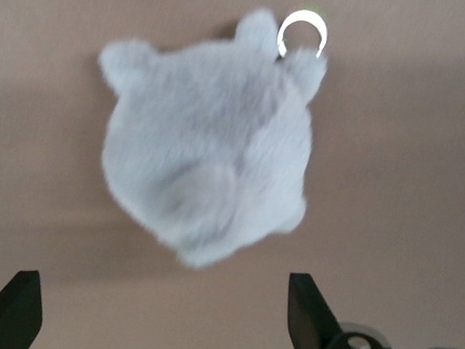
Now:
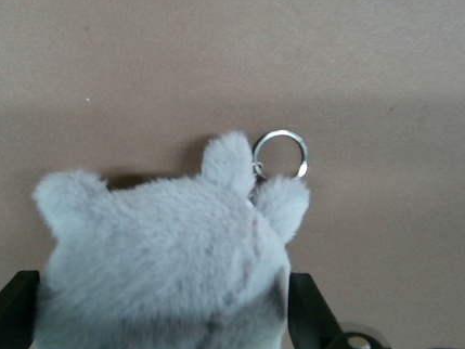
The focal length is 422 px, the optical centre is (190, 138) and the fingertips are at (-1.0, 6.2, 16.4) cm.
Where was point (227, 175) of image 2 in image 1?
[257, 40]
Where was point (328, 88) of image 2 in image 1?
out of view
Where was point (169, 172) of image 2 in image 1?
[209, 38]
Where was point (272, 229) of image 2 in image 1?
[295, 85]
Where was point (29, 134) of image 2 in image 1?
[88, 19]
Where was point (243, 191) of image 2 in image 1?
[271, 55]
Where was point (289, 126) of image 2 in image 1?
[310, 6]
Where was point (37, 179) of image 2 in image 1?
[100, 49]
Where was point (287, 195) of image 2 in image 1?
[308, 61]
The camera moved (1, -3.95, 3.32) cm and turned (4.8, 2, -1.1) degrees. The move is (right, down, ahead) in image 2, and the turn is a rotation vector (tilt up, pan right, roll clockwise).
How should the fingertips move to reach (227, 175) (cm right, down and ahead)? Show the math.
Match in image 1: (257, 40)
Lens distortion: small
With the camera's turn undone = (257, 40) rotated by (-4.8, -2, 1.1) degrees = (243, 78)
Disparity in y = 78 - 175 = -97 px
Pixels from centre = 78 - 138 = -60 px
Depth = (focal length × move down - pixels from centre × move ahead) / disparity = (422 × (-3.95) - (-60) × 3.32) / (-97) = (-1666.9 - (-199.2)) / (-97) = -1467.7 / (-97) = 15.1 cm
Right of the camera = (x - centre x) × depth / focal length = (227 - 190) × 15.1 / 422 = 1.3 cm
Down from the camera = (y - centre y) × depth / focal length = (175 - 138) × 15.1 / 422 = 1.3 cm
From the fingertips = (right, down, depth) - fingertips = (1.3, 1.3, 15.1) - (-1.0, 6.2, 16.4) = (2.3, -4.9, -1.3) cm
Is that point where the fingertips would close? no
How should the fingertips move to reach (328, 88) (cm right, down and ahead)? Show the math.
Match in image 1: out of view, so can't triangulate
Estimated depth ≈ 17.9 cm
Right of the camera = (x - centre x) × depth / focal length = (328 - 190) × 17.9 / 422 = 5.9 cm
Down from the camera = (y - centre y) × depth / focal length = (88 - 138) × 17.9 / 422 = -2.1 cm
From the fingertips = (right, down, depth) - fingertips = (5.9, -2.1, 17.9) - (-1.0, 6.2, 16.4) = (6.9, -8.3, 1.5) cm
Is that point where the fingertips would close? no
